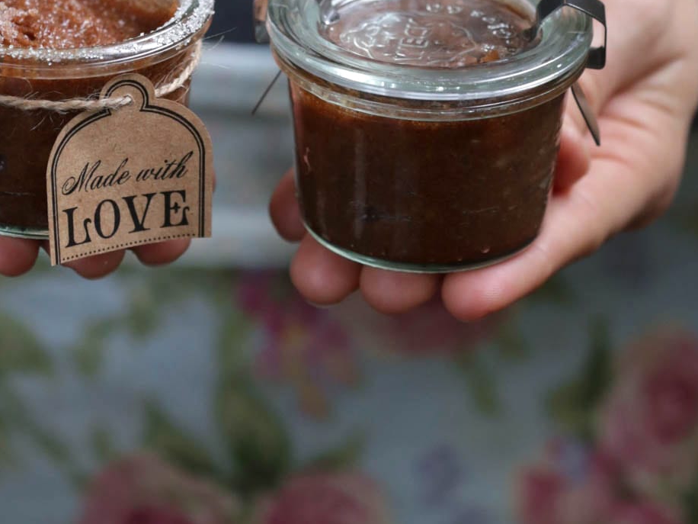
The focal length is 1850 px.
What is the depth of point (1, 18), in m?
0.385
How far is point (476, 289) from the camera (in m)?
0.385
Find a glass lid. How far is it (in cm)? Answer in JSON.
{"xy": [430, 22], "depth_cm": 40.8}
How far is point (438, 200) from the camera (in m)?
0.376
